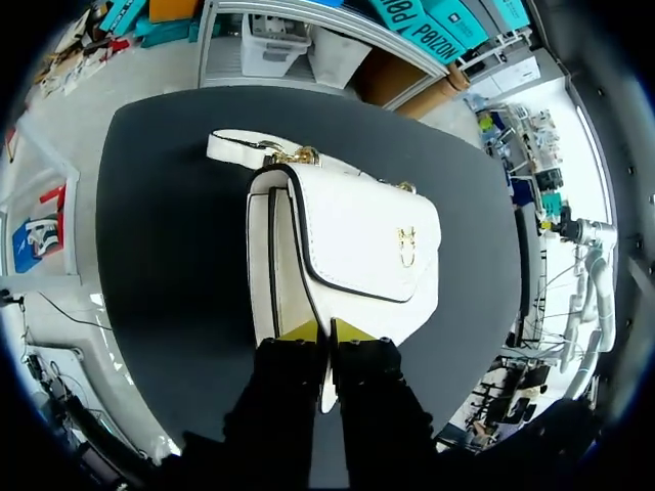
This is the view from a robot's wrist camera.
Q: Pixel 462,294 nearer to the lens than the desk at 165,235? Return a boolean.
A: False
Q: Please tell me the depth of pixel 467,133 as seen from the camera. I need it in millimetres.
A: 2492
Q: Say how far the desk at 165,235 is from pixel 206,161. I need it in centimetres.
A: 7.7
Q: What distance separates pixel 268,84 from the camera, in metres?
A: 0.865
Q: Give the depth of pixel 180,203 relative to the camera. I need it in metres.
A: 0.154
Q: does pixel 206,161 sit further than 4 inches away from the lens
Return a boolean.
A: True
